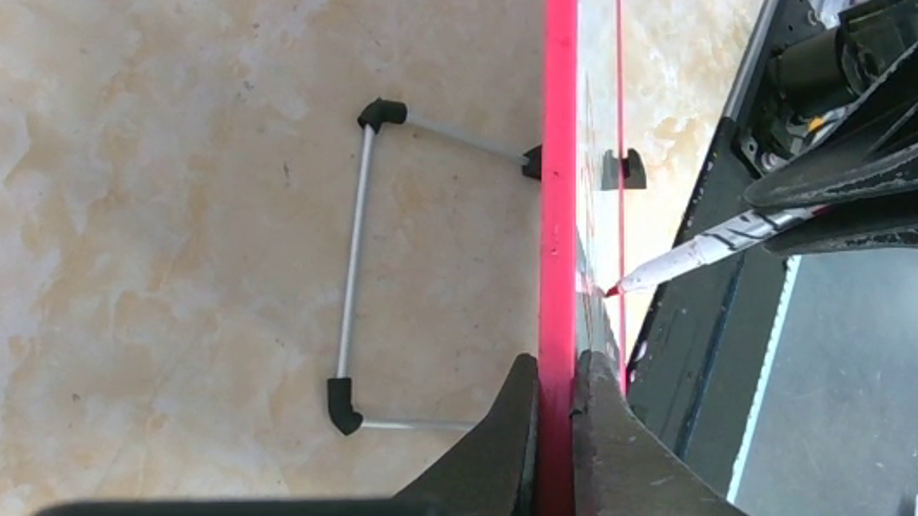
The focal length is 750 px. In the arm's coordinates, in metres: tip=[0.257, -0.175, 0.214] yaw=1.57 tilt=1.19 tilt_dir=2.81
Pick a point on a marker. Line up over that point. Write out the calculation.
Marker: at (733, 236)
Where the gripper would land: (246, 399)
Offset right in the image ~ 0.088 m
Offset up in the image ~ 0.047 m
Image right, in the arm's axes = (cos(yaw), sin(yaw)) = (cos(1.57), sin(1.57)) = (0.001, 1.000)
Image up, in the arm's axes = (-sin(yaw), cos(yaw)) = (-1.000, 0.001)
Move = offset right * image right + offset up * image up = 0.088 * (0.001, 1.000) + 0.047 * (-1.000, 0.001) = (-0.047, 0.088) m
Target = tip + move = (0.257, -0.175) + (-0.047, 0.088) = (0.210, -0.087) m
Length of the move = sqrt((-0.047)**2 + 0.088**2) = 0.100 m
Lined up to begin with (within 0.02 m)? 0.100 >= 0.02, so no
